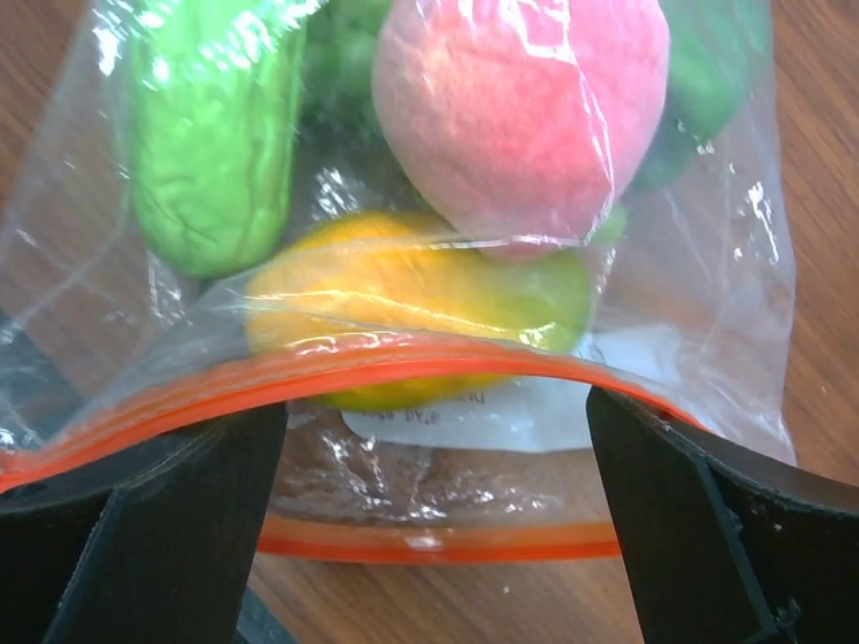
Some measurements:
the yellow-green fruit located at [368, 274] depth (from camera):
0.146 meters
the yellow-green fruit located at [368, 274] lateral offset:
left by 0.018 meters
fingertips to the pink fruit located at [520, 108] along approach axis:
0.047 meters
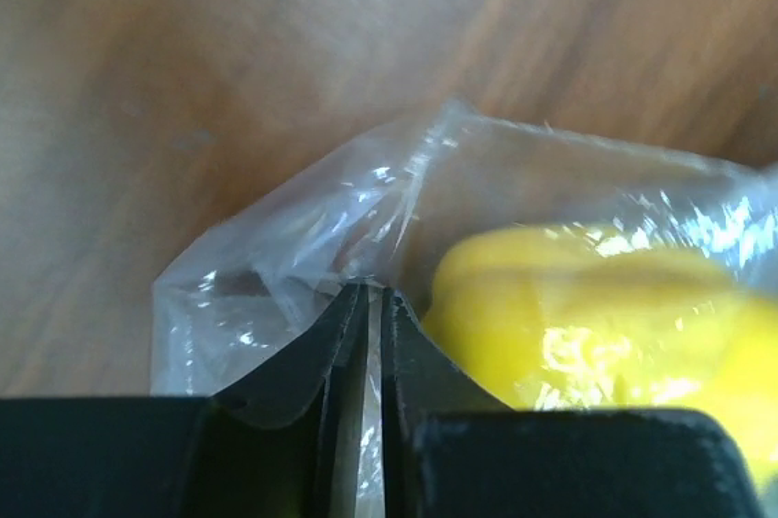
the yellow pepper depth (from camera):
0.129 meters
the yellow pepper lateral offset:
right by 0.046 meters
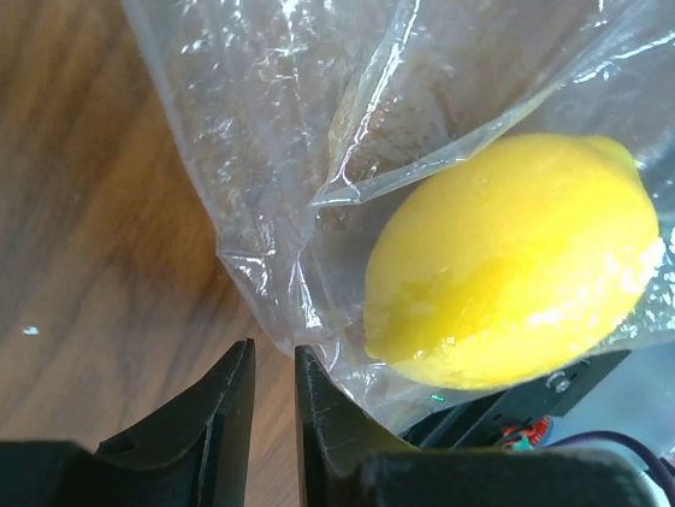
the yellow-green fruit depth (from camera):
0.116 meters
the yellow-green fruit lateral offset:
right by 0.063 meters
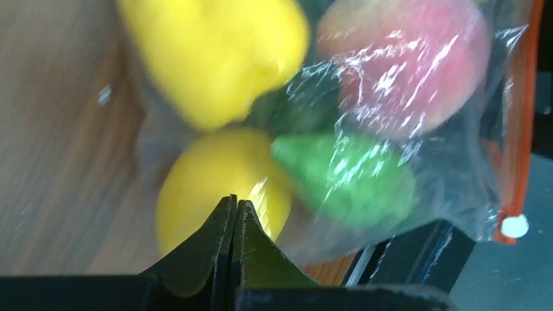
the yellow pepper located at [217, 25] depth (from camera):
0.142 meters
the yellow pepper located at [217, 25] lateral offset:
left by 0.007 meters
